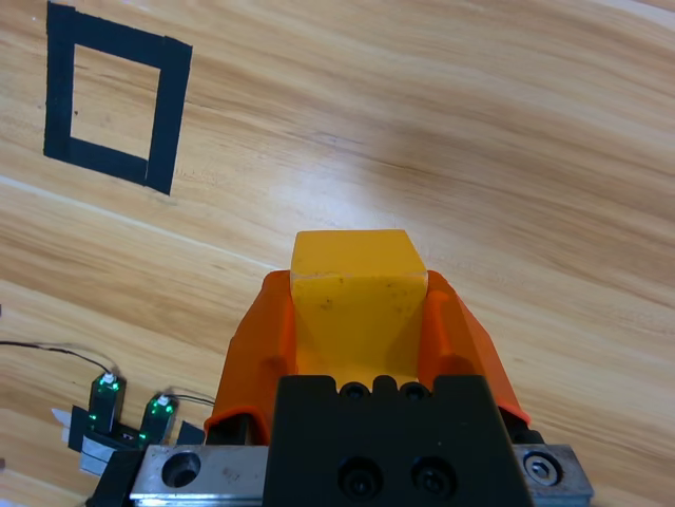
The range offset of the surface at 660,392 beyond the yellow cube at 360,304 is seventeen centimetres.
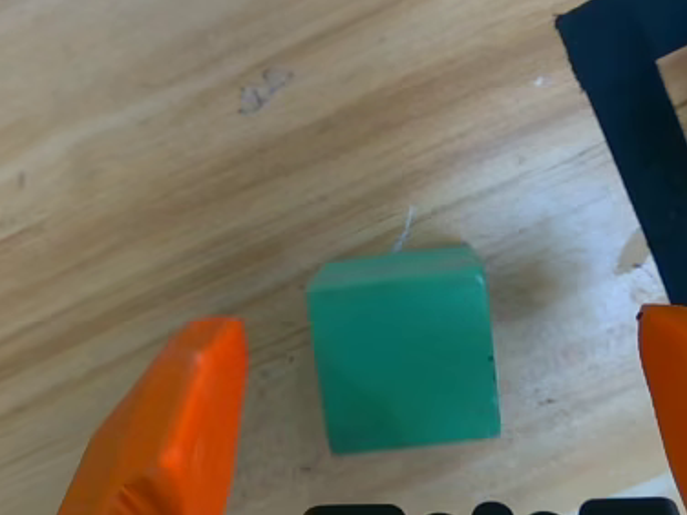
The range offset of the surface at 260,296 beyond the green cube at 402,347 is four centimetres.
